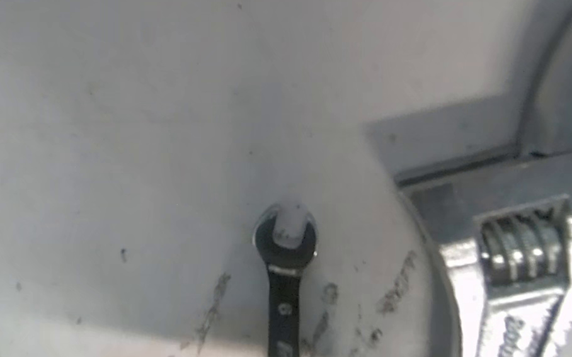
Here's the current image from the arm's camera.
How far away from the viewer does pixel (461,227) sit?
Around 0.087 meters.
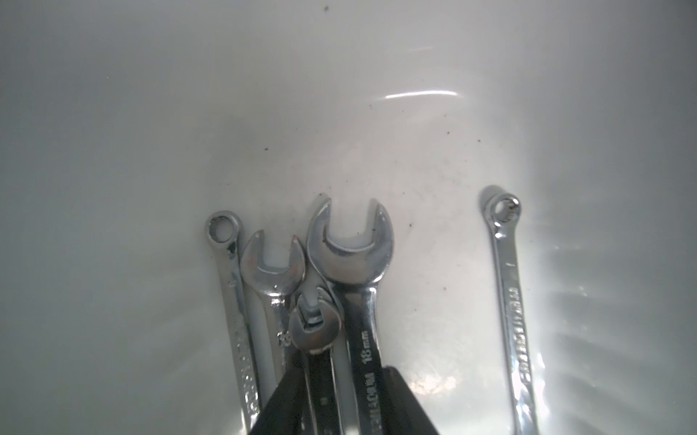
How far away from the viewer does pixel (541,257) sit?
Around 0.101 meters.
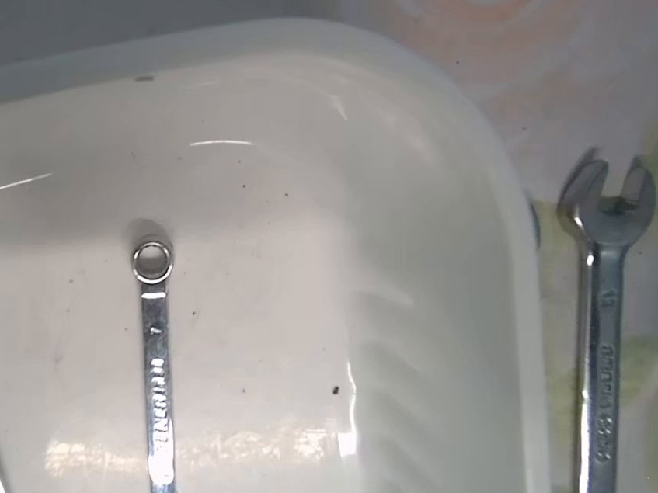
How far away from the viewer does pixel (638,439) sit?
Around 0.220 meters.
